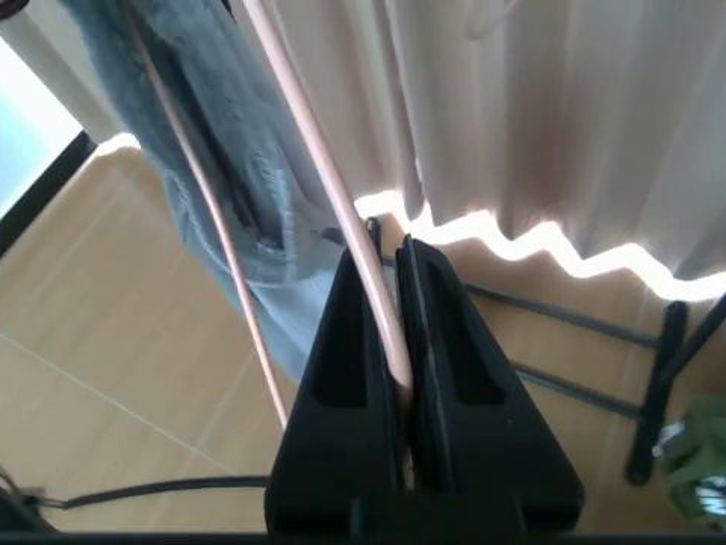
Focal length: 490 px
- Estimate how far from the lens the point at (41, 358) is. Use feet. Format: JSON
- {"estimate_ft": 4.8}
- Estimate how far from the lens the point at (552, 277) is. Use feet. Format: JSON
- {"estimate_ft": 3.9}
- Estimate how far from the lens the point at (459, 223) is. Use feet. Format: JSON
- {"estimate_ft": 4.2}
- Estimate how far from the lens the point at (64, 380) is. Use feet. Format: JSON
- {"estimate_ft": 4.6}
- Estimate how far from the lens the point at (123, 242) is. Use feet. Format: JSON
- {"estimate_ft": 5.3}
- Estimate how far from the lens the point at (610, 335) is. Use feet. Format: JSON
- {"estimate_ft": 3.5}
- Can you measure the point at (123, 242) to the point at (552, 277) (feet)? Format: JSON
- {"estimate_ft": 4.3}
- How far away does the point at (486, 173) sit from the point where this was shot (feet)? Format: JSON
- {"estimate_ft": 3.5}
